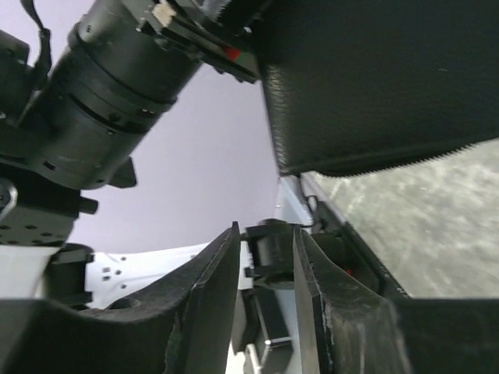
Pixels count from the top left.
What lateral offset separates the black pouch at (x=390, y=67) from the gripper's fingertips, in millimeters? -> Right: 45 millimeters.
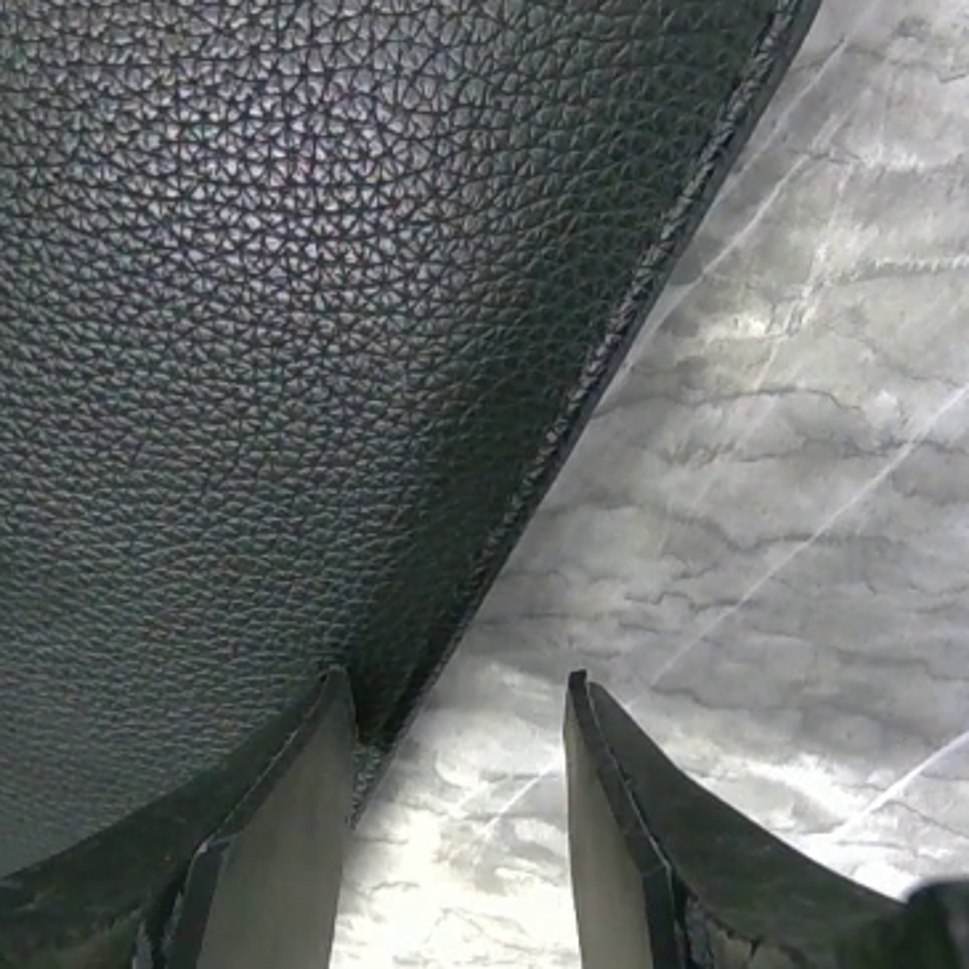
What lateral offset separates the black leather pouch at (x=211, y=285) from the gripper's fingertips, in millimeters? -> Left: 28 millimeters.
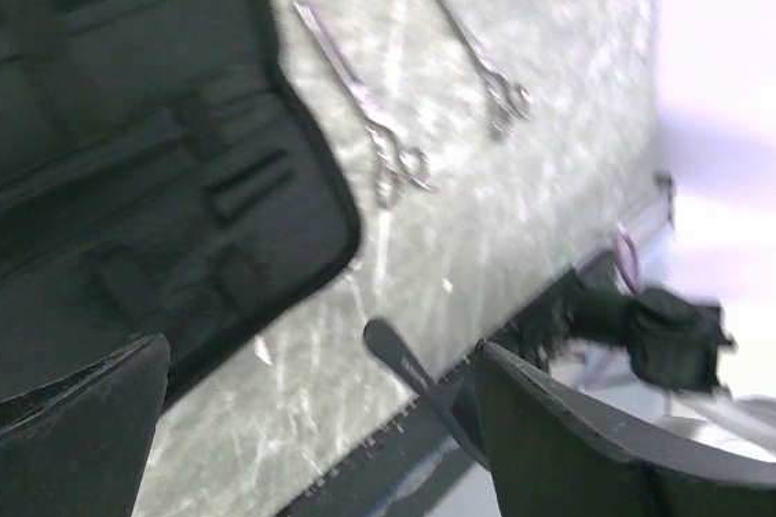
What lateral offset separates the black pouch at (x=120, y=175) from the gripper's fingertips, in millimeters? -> Left: 97 millimeters.
